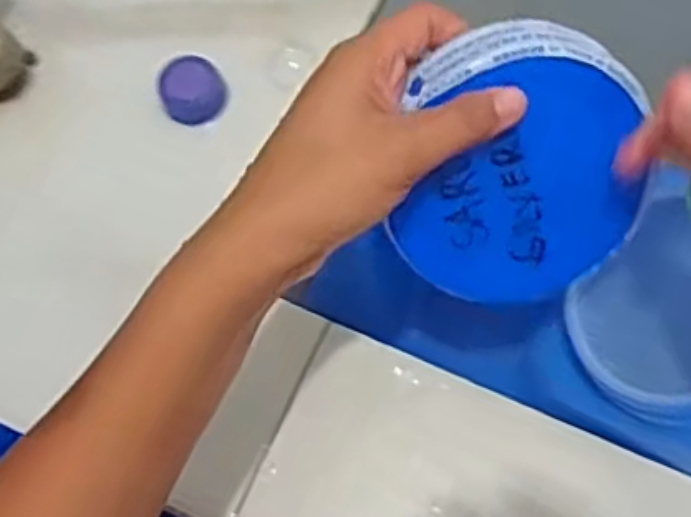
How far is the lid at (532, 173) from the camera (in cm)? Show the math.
Edge pixels: (519, 18), (519, 306)
Actual span ~ 12.2 cm
Apparent span = 306 - 18 = 288 px
Focal length ~ 920 px
Depth = focal length * actual span / apparent span = 920 * 12.2 / 288 = 39.0 cm
